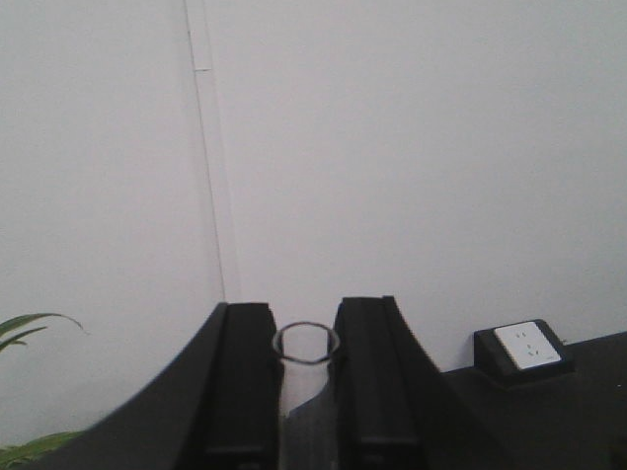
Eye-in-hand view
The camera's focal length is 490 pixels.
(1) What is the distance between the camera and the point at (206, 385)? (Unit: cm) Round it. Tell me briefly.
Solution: The camera is 8 centimetres from the point at (206, 385).
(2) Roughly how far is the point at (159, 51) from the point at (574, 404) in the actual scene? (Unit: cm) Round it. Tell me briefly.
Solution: Roughly 85 centimetres.
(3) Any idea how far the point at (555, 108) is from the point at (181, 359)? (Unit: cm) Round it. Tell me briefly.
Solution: It comes to 97 centimetres.
